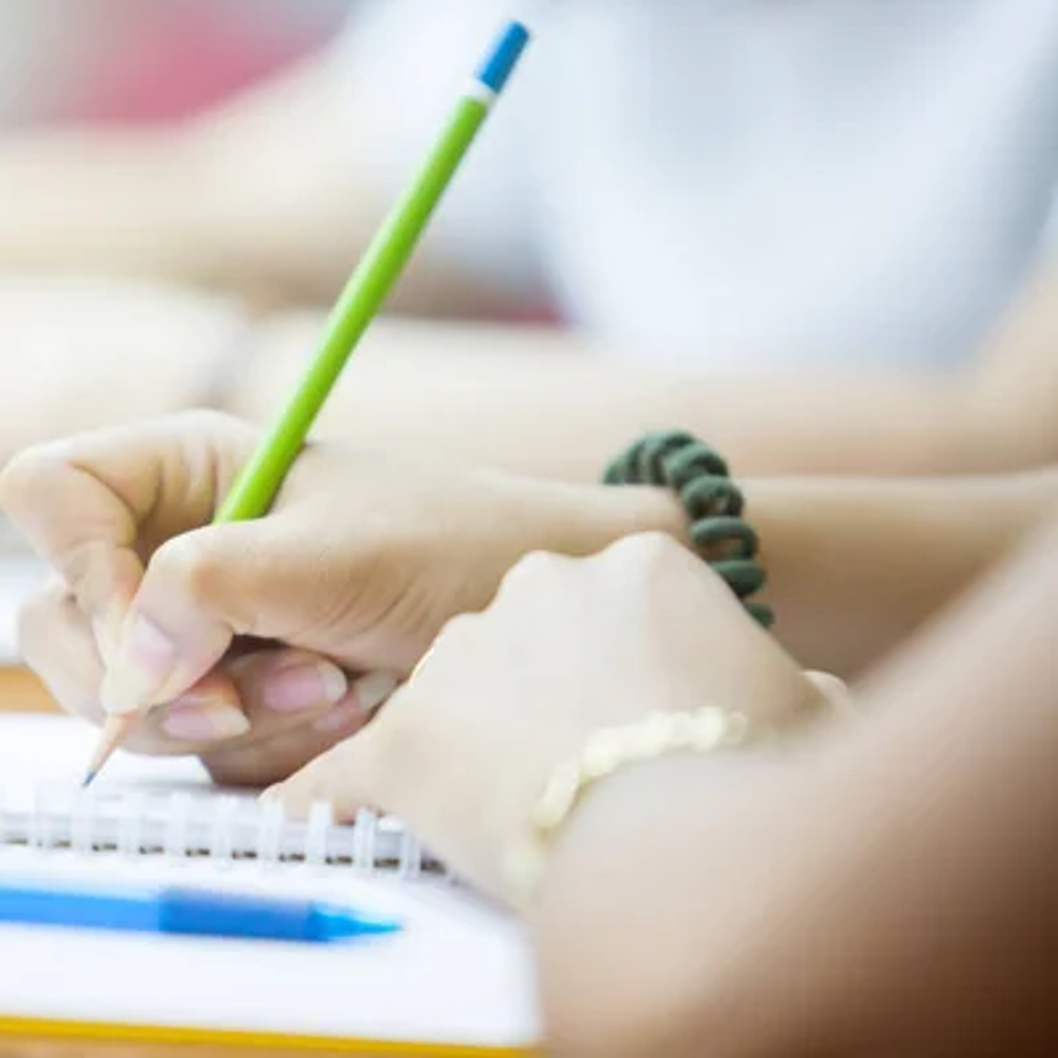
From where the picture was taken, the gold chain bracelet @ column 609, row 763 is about 19.4 inches away.
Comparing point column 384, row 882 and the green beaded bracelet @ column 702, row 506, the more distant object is the green beaded bracelet @ column 702, row 506.
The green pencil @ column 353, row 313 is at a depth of 25.0 inches.
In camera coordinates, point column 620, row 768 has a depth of 19.3 inches.
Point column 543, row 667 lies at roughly 20.8 inches from the camera.
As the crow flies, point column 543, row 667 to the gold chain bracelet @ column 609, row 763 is 1.6 inches.
